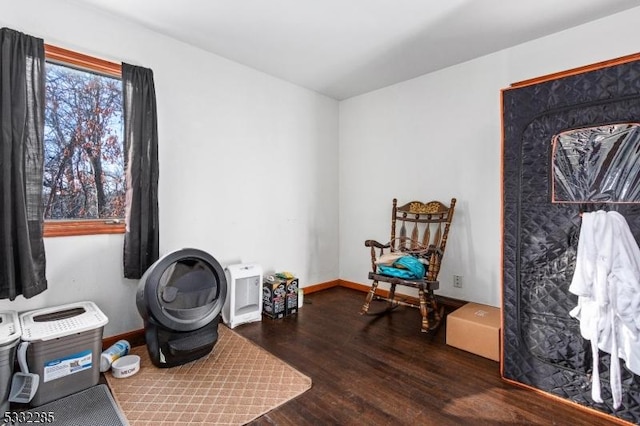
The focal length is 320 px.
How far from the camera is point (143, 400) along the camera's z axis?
1644 mm

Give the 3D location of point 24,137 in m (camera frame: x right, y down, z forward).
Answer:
(-1.73, -0.44, 1.85)

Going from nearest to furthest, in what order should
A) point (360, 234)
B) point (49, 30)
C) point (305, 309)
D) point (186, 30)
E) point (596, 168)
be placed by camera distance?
point (596, 168) < point (49, 30) < point (186, 30) < point (305, 309) < point (360, 234)

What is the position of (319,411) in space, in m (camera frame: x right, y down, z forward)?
(0.00, 0.99, 1.58)

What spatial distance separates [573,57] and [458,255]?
5.88 feet

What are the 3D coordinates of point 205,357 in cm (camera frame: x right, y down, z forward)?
(-76, 96, 211)

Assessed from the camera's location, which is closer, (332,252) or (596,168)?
(596,168)

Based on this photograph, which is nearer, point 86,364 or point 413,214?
point 86,364

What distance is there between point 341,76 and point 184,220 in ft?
6.92

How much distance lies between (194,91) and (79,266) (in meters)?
1.61

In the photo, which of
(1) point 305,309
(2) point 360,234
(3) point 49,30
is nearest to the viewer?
(3) point 49,30

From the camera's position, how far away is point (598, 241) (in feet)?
4.98

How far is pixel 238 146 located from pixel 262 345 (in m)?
1.79

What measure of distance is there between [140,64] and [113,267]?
1.53 metres

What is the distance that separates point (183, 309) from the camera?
6.76 ft

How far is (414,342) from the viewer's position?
7.72ft

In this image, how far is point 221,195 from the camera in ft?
9.51

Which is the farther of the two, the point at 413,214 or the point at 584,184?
the point at 413,214

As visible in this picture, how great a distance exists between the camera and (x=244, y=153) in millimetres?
3064

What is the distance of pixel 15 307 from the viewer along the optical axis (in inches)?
74.9

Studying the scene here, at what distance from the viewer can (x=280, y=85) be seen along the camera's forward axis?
3.38 metres

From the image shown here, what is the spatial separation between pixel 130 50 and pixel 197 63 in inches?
20.2

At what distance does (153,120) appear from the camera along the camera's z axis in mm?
2361
